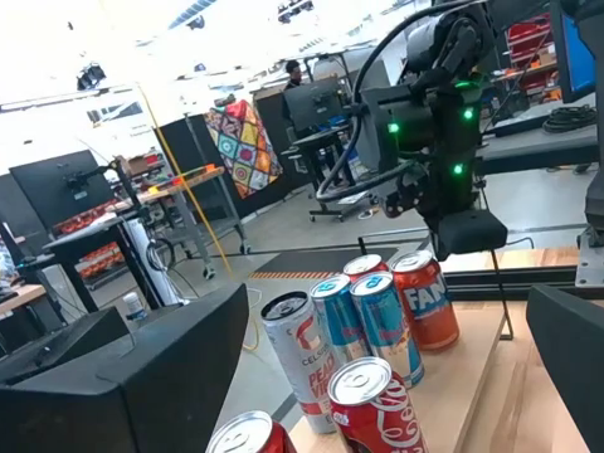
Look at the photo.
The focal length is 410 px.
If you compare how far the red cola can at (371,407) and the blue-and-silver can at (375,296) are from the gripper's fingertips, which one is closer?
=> red cola can
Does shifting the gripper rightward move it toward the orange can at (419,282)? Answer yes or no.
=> Yes.
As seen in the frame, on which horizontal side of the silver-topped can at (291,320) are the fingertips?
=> right
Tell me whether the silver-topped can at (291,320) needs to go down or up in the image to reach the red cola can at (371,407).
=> down
